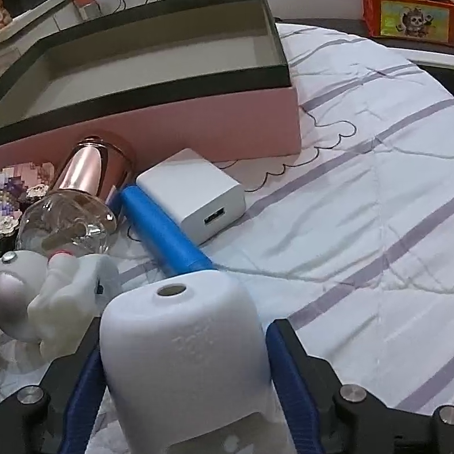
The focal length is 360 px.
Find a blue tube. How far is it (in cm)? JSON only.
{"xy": [164, 240], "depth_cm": 16.2}
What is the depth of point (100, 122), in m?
0.204
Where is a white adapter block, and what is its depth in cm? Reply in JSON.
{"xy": [202, 198], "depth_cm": 17.5}
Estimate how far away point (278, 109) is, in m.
0.183
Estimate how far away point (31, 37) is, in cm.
99.7
